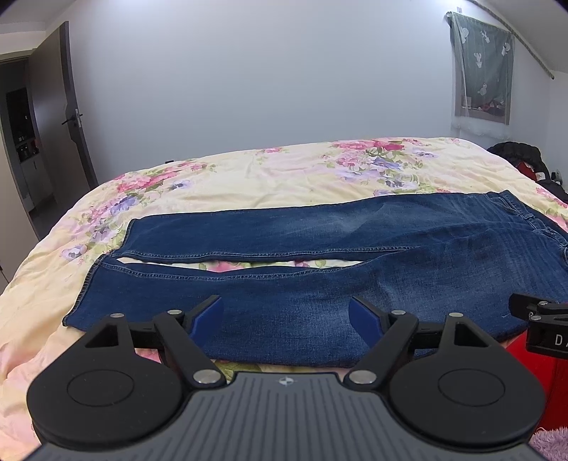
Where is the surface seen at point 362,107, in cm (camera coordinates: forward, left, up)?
(186.4, -61.2, 102.0)

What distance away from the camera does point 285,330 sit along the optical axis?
316 mm

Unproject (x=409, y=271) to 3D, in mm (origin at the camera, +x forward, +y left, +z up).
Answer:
(368, -188, -54)

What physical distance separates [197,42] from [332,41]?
1029 mm

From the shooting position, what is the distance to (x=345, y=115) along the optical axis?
6.225 ft

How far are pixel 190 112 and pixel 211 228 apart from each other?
5.703ft

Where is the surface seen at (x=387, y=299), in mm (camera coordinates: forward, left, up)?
(334, -139, -86)

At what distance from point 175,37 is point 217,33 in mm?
341

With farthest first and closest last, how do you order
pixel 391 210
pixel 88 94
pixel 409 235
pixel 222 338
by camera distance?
pixel 88 94, pixel 391 210, pixel 409 235, pixel 222 338

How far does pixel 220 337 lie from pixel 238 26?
6.905ft

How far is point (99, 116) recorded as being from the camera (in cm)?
177.1

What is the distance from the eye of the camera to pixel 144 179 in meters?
0.893

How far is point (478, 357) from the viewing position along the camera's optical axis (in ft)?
0.190

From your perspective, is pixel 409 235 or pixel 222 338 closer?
pixel 222 338

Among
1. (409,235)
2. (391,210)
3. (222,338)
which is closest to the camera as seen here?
(222,338)

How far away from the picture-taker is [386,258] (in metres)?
0.385

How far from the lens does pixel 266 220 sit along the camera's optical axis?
56.9cm

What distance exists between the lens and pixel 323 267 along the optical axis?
0.428m

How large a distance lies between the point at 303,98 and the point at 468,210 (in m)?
1.674

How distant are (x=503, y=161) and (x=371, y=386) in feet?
3.740

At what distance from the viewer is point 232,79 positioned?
173.7cm

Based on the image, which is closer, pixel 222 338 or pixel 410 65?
pixel 222 338

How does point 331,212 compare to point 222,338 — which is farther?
point 331,212
